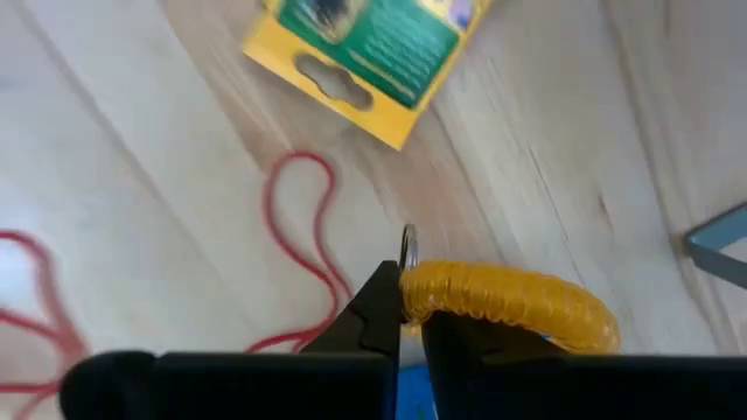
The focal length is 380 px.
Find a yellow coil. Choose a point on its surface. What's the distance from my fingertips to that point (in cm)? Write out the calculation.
Where the fingertips would meet: pixel (411, 276), depth ≈ 10.9 cm
Yellow coil: pixel (511, 296), depth ≈ 7.2 cm
Ahead = object depth − fingertip depth = 7.2 − 10.9 = -3.7 cm
Right of the fingertips ≈ 1.6 cm
Down from the fingertips ≈ -0.2 cm
Total distance = √(ahead² + right² + down²) = √((-3.7)² + 1.6² + (-0.2)²) = 4.0 cm
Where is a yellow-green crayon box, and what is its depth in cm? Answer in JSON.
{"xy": [392, 40], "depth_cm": 14.2}
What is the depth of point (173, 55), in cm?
15.1
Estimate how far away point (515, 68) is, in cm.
15.9
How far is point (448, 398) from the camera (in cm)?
7.4
